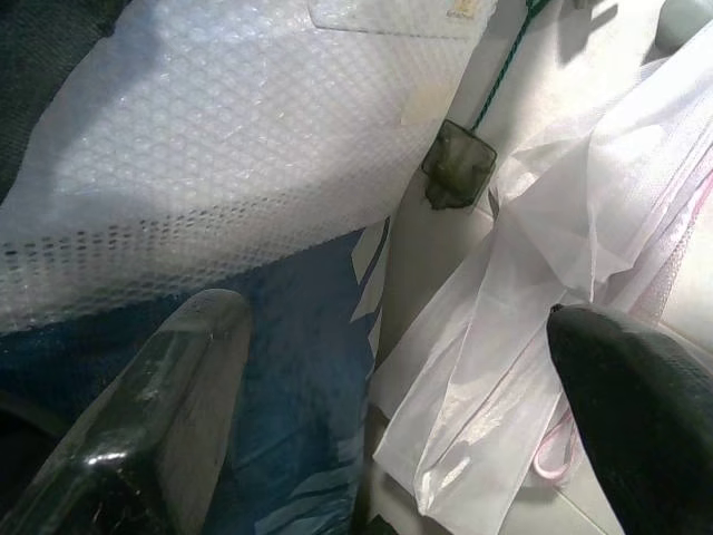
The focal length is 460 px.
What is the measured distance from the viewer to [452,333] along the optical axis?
55.4cm

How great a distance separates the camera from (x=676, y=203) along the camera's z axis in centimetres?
42.2

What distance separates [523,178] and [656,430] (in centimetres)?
48.2

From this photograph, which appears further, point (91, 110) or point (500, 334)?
point (500, 334)

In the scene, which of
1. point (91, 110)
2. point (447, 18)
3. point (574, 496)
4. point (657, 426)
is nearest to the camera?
point (657, 426)

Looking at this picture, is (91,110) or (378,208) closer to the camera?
(91,110)

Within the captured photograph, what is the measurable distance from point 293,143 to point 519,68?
0.341 m

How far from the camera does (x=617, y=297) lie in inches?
18.44

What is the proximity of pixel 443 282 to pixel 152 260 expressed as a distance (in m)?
0.406

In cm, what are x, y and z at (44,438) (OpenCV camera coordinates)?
(-16.9, 9.1, 24.0)

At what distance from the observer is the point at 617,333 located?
0.264 feet

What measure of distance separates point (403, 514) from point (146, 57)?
0.778 metres

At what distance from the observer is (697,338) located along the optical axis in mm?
438

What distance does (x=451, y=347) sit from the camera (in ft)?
1.811

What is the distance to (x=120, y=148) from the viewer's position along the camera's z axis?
207 mm

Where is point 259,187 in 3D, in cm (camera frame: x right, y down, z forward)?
(-6.2, -4.8, 27.6)

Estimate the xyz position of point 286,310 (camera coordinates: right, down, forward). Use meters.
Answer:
(-0.064, 0.038, 0.397)

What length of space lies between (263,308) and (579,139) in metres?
0.364

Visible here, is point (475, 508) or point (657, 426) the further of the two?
point (475, 508)

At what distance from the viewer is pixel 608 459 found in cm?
7.7

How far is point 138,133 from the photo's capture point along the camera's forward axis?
0.682 ft

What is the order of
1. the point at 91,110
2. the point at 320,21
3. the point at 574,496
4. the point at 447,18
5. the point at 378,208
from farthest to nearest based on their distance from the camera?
the point at 574,496 > the point at 378,208 > the point at 447,18 > the point at 320,21 > the point at 91,110

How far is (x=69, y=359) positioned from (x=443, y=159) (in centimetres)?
42.0
